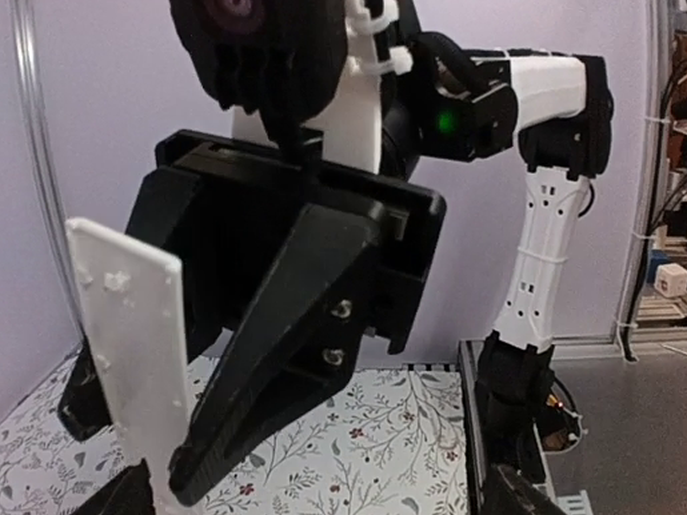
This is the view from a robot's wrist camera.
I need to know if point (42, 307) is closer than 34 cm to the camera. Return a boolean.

false

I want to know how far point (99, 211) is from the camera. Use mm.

around 737 mm

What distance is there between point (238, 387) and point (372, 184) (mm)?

around 72 mm

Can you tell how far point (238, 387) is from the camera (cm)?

around 9.8 cm

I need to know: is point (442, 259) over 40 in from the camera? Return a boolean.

false

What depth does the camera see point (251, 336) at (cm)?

around 10.2 cm

